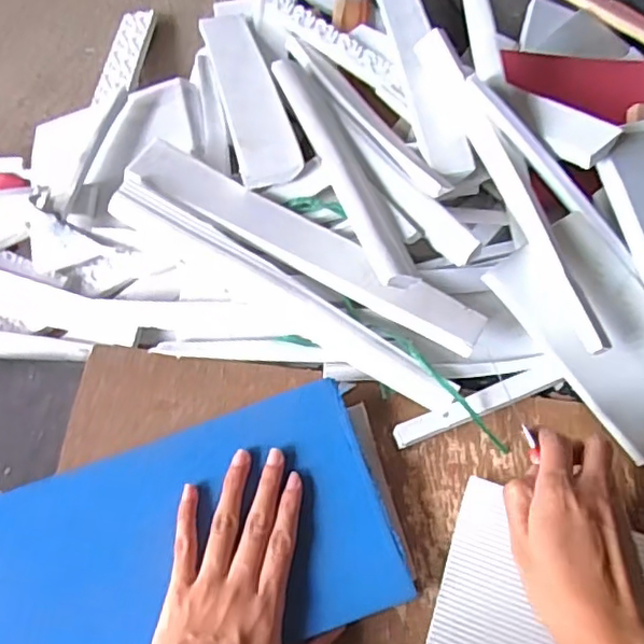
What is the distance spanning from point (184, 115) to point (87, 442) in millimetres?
287

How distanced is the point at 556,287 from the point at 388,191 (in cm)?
13.9

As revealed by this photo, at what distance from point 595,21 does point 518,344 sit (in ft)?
1.211

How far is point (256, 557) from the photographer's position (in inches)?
15.54

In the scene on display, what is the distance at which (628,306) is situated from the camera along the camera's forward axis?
17.83 inches

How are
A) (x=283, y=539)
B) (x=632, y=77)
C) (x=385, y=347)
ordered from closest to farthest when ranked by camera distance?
(x=283, y=539)
(x=385, y=347)
(x=632, y=77)

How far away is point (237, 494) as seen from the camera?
1.358ft

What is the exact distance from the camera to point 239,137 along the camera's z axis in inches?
20.47

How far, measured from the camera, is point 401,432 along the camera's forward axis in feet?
1.470

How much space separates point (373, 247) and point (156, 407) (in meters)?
0.200

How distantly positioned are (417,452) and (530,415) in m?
0.086

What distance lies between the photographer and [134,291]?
520mm

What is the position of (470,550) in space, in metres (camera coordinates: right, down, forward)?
(0.095, 0.147, 0.412)

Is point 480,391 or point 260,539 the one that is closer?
point 260,539

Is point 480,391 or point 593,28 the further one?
point 593,28

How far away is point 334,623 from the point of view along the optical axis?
394mm

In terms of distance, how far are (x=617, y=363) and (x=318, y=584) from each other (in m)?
0.250

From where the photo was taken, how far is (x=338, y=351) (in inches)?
18.49

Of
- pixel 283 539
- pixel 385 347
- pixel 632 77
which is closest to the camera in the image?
pixel 283 539

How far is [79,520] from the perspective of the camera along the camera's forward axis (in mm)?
433

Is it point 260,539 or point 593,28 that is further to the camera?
point 593,28

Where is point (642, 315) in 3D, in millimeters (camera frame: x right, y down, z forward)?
(225, -5, 451)

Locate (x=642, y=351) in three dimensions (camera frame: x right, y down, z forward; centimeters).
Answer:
(22.2, 2.1, 44.5)
